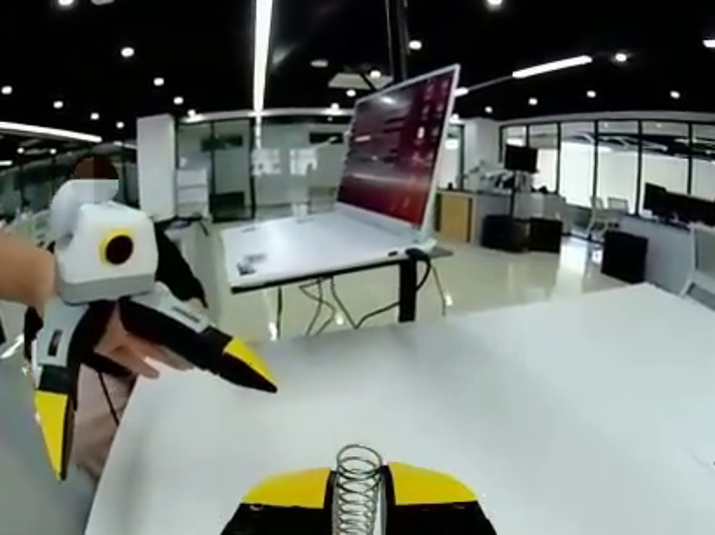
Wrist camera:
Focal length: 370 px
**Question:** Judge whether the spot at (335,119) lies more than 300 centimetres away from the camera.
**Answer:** Yes.

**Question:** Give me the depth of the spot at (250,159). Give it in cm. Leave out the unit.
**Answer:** 552.4

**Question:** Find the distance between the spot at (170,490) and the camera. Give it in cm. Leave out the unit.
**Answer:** 24.6

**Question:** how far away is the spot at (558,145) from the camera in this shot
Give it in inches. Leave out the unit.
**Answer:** 206.4

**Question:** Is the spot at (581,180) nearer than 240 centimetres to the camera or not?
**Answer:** No.

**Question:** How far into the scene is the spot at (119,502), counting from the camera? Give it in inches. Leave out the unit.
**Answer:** 8.6

